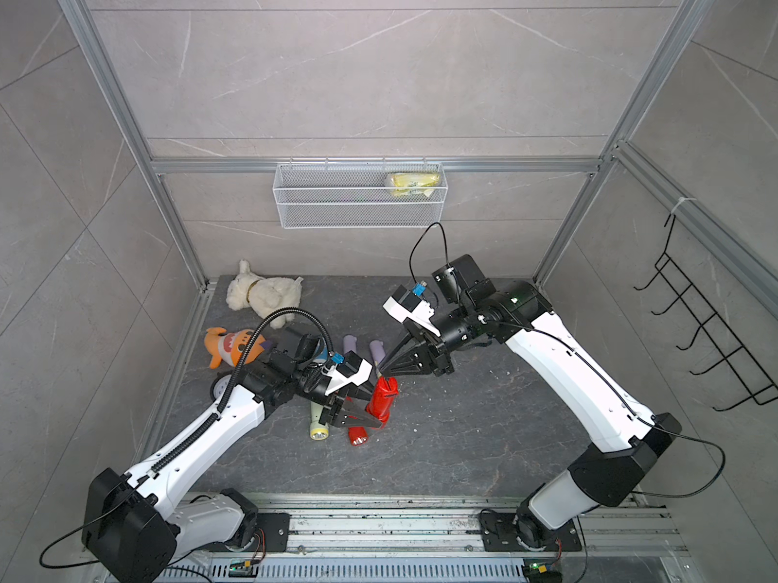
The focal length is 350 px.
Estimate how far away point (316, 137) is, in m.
0.896
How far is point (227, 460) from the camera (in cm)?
85.4
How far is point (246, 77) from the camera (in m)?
0.789
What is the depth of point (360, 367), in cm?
55.7
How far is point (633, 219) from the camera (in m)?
0.870
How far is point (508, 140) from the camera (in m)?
0.897
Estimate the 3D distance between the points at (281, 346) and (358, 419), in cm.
17.6
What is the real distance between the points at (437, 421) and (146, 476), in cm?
68.1
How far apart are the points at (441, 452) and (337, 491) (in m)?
0.264
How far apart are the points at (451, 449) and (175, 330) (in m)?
0.885
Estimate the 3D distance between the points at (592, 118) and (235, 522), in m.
1.180
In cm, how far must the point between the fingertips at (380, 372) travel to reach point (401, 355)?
4.9
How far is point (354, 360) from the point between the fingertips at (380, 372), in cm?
4.9
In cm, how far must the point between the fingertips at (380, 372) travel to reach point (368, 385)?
6.8
